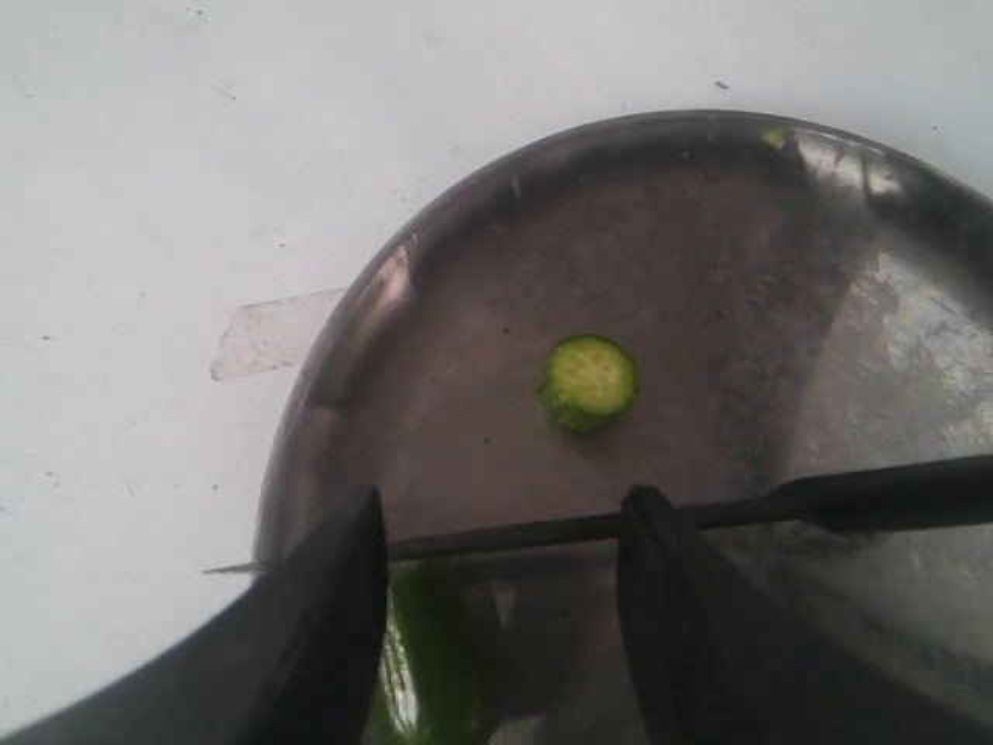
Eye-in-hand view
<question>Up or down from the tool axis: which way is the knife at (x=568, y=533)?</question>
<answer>Down.</answer>
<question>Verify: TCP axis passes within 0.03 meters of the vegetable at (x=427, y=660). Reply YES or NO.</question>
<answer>NO.</answer>
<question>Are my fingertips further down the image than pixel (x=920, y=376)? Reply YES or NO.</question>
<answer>YES.</answer>
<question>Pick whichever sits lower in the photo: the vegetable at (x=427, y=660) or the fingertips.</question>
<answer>The vegetable at (x=427, y=660).</answer>
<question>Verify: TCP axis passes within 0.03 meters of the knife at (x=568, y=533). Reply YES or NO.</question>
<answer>NO.</answer>
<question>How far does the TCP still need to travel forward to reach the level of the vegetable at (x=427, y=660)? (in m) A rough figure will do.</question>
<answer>0.03 meters.</answer>
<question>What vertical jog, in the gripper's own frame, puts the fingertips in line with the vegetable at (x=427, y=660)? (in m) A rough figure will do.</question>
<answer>Down by 0.05 meters.</answer>
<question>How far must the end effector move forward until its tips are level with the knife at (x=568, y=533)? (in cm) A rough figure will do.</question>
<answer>7 centimeters.</answer>
